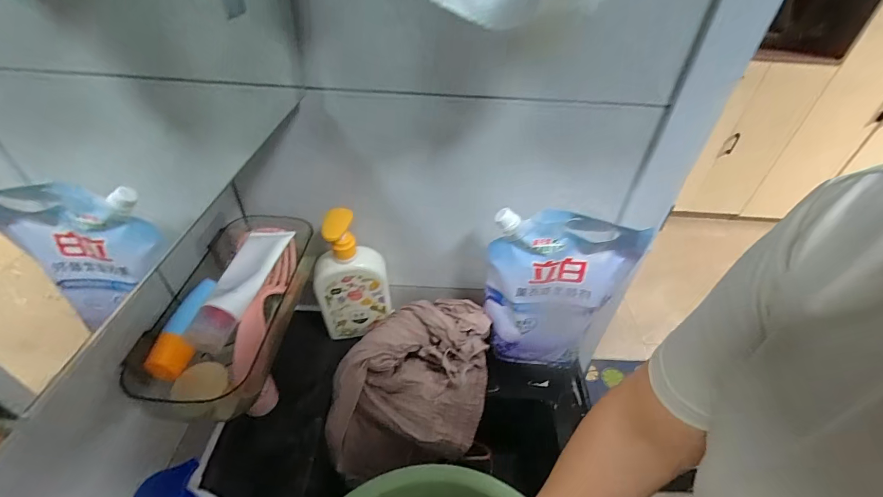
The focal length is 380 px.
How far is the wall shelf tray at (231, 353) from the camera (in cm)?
42.3
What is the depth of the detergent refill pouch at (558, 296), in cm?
52.4
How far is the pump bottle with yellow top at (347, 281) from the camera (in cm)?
54.9
